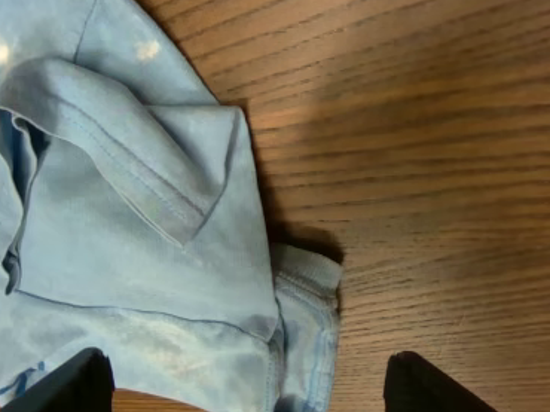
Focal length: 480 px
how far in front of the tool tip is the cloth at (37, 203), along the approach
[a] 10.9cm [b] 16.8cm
[a]

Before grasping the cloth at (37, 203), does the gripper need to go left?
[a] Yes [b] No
[a]

